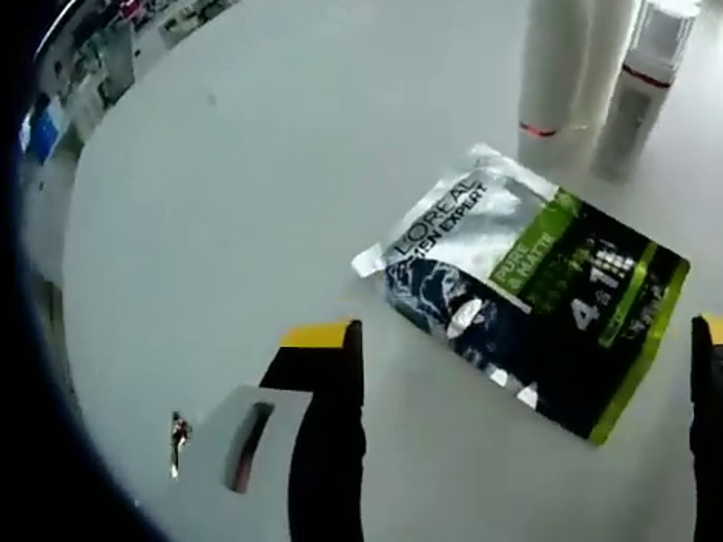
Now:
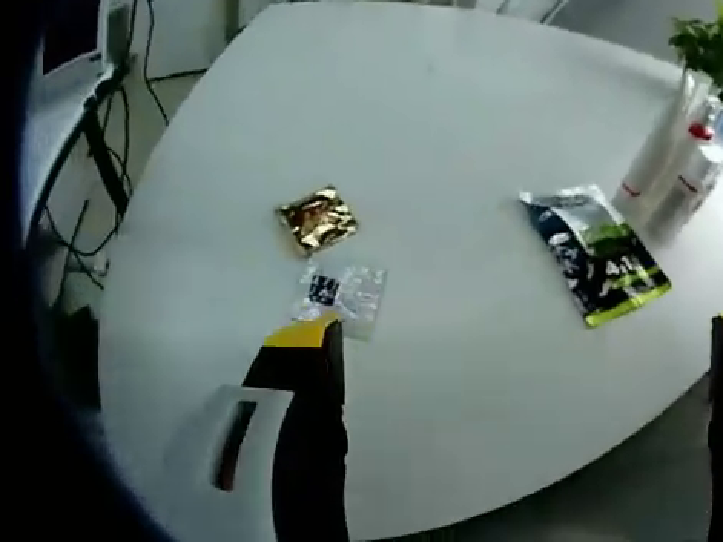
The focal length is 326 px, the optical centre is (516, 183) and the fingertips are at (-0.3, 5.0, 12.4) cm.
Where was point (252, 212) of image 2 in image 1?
out of view
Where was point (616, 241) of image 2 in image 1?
[568, 241]
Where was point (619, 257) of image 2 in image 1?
[586, 275]
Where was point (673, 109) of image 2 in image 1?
out of view
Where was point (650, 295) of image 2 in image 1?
[665, 308]
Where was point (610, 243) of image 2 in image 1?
[560, 254]
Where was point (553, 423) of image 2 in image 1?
out of view
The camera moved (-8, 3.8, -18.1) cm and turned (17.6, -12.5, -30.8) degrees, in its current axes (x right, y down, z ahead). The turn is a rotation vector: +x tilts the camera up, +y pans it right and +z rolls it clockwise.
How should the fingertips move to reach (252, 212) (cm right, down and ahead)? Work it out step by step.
Match in image 1: out of view, so can't triangulate
Depth by eye ≈ 21.8 cm
Right of the camera ≈ -23.6 cm
Down from the camera ≈ 2.6 cm
Offset = (right, down, depth) − fingertips = (-23.6, 2.6, 21.8) − (-0.3, 5.0, 12.4) = (-23.3, -2.4, 9.4) cm
Would closing now pinch that exact spot? no
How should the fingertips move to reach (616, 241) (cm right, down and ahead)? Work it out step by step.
Match in image 1: (568, 241)
Lens distortion: small
Without the rotation = (568, 241) rotated by (-17.6, 12.5, 30.8) degrees = (578, 400)
Disparity in y = 400 − 241 = 159 px
Pixels from centre = 400 − 183 = 217 px
Depth = (focal length × move down − pixels from centre × move ahead) ÷ disparity = (326 × 3.8 − 217 × (-18.1)) ÷ 159 = (1238.8 − (-3927.7)) ÷ 159 = 5166.5 ÷ 159 = 32.5 cm
Right of the camera ≈ 10.4 cm
Down from the camera ≈ 6.1 cm
Offset = (right, down, depth) − fingertips = (10.4, 6.1, 32.5) − (-0.3, 5.0, 12.4) = (10.7, 1.1, 20.1) cm
Would closing now pinch that exact spot? no
